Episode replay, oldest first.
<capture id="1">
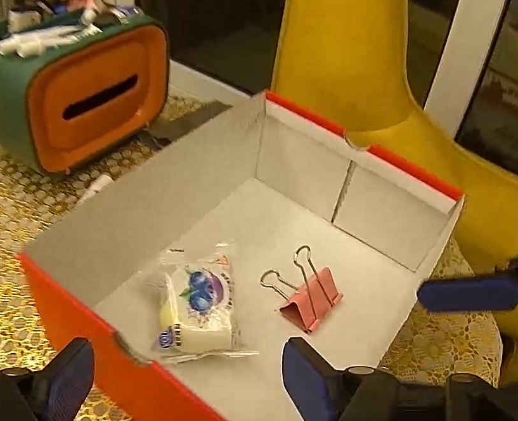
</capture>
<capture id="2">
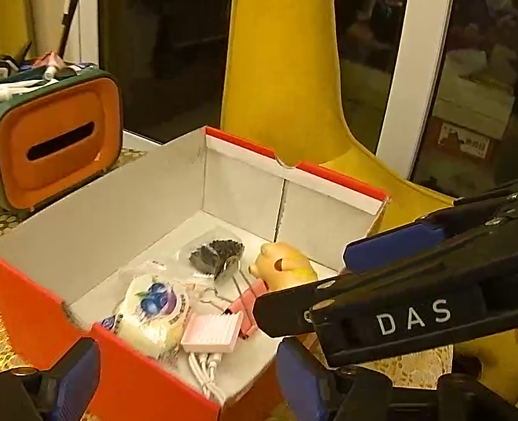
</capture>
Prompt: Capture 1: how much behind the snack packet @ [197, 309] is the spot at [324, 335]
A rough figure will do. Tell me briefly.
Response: Roughly 0.05 meters farther from the camera.

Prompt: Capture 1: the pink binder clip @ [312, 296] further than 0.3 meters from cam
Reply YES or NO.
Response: YES.

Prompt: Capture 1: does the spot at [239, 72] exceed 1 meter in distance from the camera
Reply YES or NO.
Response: YES.

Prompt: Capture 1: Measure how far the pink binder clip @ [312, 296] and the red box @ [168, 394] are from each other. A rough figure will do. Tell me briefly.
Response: I'd say 0.18 meters.

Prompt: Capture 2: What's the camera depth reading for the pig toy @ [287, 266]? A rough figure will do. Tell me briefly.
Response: Around 0.42 meters.

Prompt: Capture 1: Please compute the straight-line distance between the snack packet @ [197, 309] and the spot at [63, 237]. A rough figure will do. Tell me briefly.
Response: 0.11 meters

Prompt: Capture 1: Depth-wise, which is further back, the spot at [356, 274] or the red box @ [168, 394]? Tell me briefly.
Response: The spot at [356, 274] is deeper.

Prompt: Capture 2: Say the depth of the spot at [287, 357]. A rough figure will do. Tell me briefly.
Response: Estimated at 0.13 meters.

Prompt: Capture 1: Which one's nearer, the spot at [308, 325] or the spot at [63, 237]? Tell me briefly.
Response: the spot at [63, 237]

